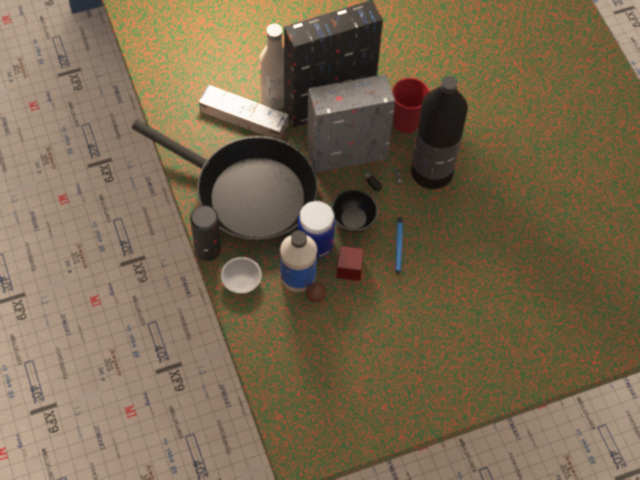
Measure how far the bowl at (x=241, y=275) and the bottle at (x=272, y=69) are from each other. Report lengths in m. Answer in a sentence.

The real-world distance between the bowl at (x=241, y=275) and the bottle at (x=272, y=69) is approximately 0.42 metres.

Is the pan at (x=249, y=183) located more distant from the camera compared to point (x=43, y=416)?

No.

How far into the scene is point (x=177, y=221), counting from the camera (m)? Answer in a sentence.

Point (x=177, y=221) is at a depth of 3.59 metres.

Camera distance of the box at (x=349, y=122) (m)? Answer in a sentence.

Judging by eye, the box at (x=349, y=122) is 2.45 metres from the camera.

